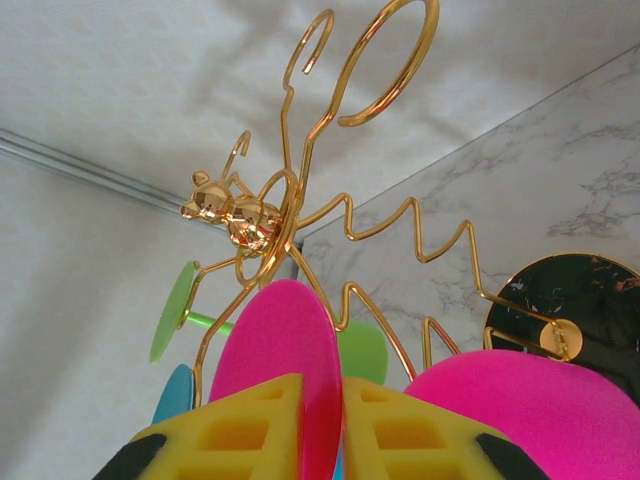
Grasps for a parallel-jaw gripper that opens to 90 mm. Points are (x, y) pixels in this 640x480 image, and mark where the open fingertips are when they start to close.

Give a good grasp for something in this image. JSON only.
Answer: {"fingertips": [[411, 235], [430, 220]]}

